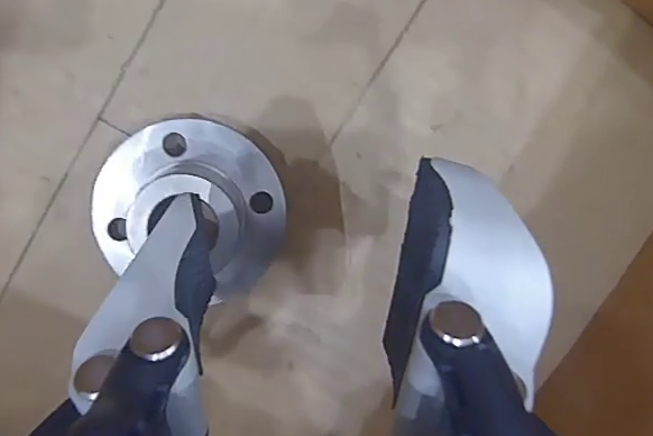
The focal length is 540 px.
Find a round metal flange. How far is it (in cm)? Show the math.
Position in the image: (184, 155)
Edges: (96, 178), (284, 230)
Size in the image = sqrt((284 - 96)^2 + (230 - 178)^2) = 195 px
Actual size: about 5.4 cm
Distance = focal length * actual size / size in the image = 540 * 5.4 / 195 = 15.0 cm
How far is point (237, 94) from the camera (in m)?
0.153
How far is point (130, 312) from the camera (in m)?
0.096
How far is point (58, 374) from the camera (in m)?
0.166
